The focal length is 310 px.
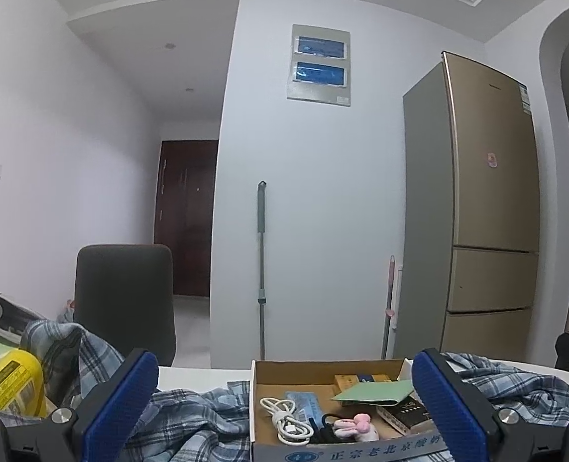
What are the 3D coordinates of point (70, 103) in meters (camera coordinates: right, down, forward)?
(-1.580, -0.998, 1.734)

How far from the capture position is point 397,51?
150.4cm

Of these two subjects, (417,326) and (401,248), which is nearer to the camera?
(417,326)

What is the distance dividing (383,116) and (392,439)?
1557mm

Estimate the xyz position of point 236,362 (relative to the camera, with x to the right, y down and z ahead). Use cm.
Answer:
(-24.2, 65.3, 142.2)

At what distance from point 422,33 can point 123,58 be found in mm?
2384

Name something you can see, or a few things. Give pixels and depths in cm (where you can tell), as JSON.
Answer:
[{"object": "shallow cardboard box", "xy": [336, 456], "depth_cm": 22.9}, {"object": "white cable", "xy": [286, 418]}, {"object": "small pink plush", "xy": [354, 426], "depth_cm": 26.7}, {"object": "dark chair", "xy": [127, 299], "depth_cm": 92.3}, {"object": "yellow bottle", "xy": [10, 386]}]

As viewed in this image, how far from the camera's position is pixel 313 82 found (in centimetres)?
146.6

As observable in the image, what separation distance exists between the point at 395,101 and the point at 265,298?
4.103 feet

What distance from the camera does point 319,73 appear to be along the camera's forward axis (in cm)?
146.7

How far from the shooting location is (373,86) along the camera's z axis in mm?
1490

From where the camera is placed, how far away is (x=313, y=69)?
1464mm

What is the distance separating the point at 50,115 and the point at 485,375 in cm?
245.2

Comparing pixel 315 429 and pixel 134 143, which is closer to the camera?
pixel 315 429

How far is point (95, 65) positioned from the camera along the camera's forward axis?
6.381 ft

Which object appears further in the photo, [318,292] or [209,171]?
[209,171]

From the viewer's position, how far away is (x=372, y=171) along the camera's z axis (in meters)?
1.49

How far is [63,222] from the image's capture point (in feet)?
6.11
